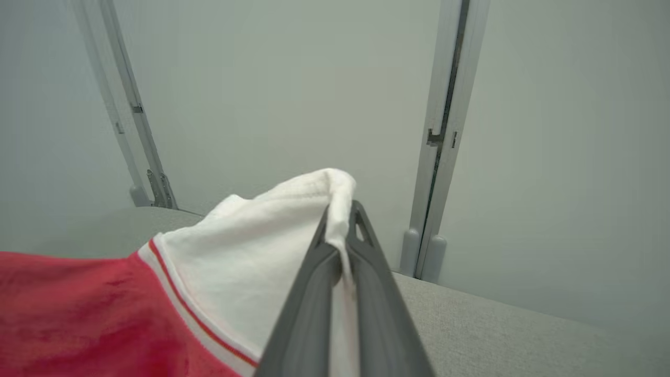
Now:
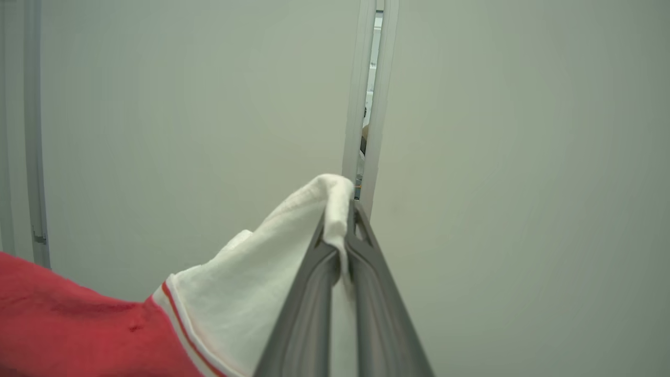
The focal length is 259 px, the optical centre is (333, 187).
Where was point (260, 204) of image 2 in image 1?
[349, 34]
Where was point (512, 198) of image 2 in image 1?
out of view
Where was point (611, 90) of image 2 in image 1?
out of view
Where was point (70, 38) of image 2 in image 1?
out of view
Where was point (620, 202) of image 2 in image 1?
out of view
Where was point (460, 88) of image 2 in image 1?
out of view
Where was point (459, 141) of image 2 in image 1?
out of view
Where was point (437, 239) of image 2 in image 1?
[600, 42]
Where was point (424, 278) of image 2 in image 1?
[572, 104]
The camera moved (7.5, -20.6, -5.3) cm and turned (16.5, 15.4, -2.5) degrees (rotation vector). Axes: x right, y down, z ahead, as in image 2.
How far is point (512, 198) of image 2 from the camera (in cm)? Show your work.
In image 1: out of view, so can't triangulate
Estimated depth ≈ 57.1 cm
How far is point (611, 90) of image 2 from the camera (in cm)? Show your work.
In image 1: out of view, so can't triangulate
Estimated depth ≈ 52.0 cm
